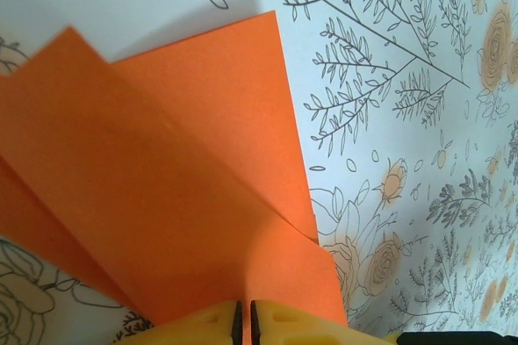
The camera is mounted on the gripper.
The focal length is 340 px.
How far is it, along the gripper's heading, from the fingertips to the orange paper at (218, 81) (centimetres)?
The orange paper at (218, 81): 1.0cm.
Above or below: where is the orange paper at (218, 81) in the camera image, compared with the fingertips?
The orange paper at (218, 81) appears above the fingertips in the camera image.
